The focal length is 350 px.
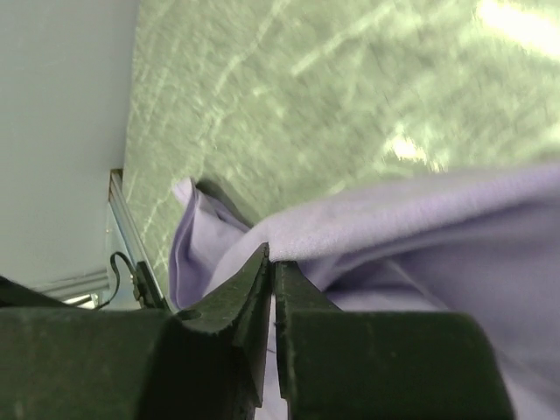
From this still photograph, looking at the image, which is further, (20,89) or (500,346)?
(20,89)

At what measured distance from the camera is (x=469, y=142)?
0.136 metres

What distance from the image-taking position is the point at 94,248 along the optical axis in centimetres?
72.0

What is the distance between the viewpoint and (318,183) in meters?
0.207

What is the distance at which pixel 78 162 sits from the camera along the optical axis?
0.568 meters

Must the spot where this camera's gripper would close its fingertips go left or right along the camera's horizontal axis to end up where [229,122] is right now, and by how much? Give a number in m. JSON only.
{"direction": "left", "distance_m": 0.041}

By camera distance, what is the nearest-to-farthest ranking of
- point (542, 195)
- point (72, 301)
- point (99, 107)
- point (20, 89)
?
point (542, 195) → point (20, 89) → point (99, 107) → point (72, 301)

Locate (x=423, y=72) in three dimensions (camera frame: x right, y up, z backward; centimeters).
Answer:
(5.9, 5.9, -14.8)

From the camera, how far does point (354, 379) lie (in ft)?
0.098

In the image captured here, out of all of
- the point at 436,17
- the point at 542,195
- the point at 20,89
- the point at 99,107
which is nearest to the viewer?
the point at 542,195

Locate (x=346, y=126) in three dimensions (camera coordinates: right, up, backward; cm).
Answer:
(3.2, 4.4, -18.5)

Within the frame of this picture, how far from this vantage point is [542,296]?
4.73 inches

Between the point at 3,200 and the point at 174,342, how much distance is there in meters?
0.675

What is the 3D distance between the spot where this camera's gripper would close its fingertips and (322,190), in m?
0.068

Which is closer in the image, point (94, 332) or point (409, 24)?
point (94, 332)

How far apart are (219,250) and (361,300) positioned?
12.4 centimetres

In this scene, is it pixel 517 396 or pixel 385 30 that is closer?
pixel 517 396

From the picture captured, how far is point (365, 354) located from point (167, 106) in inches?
15.54

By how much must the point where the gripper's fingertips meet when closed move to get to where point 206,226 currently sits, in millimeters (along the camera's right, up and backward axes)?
(-56, 5, -112)

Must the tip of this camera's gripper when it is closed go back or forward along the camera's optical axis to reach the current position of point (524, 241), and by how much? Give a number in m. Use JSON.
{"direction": "back", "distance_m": 0.027}

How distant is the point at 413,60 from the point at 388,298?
0.359 ft

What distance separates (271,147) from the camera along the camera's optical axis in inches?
9.41

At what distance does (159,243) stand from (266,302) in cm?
41.2

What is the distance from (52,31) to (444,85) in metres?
0.489

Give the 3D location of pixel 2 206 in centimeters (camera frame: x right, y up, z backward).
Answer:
(-45.9, 0.2, -54.8)

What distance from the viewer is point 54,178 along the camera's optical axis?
565 mm

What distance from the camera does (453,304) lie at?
14.4cm
